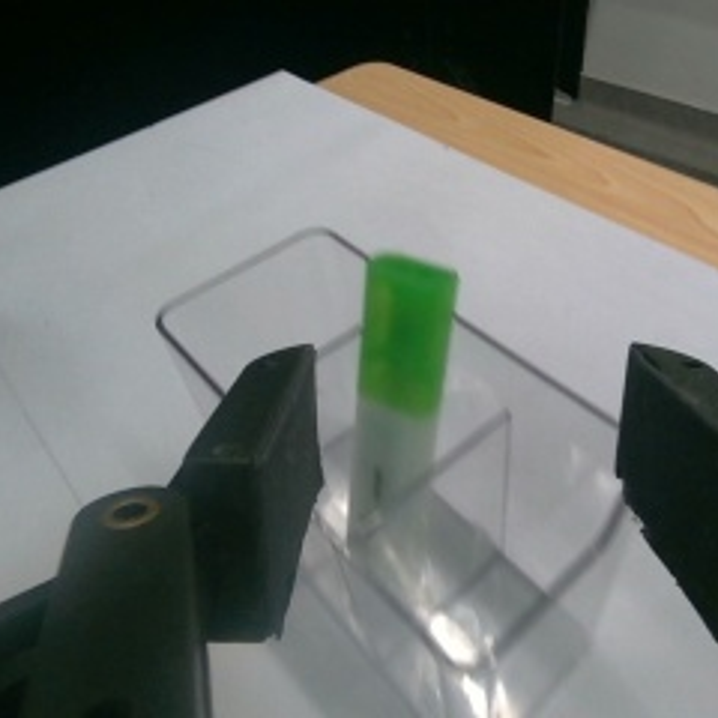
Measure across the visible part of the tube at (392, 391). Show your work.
Real size ~ 2.3 cm
Edges: (356, 388), (439, 395)
Size in the image = sqrt((439 - 356)**2 + (395 - 388)**2) = 83 px
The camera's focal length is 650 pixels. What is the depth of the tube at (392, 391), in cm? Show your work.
Distance from the camera = focal length * real size / size in the image = 650 * 2.3 / 83 = 18.0 cm
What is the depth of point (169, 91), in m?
0.916
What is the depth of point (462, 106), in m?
0.517
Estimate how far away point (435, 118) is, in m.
0.508
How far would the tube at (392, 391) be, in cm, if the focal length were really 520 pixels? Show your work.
Distance from the camera = focal length * real size / size in the image = 520 * 2.3 / 83 = 14.4 cm
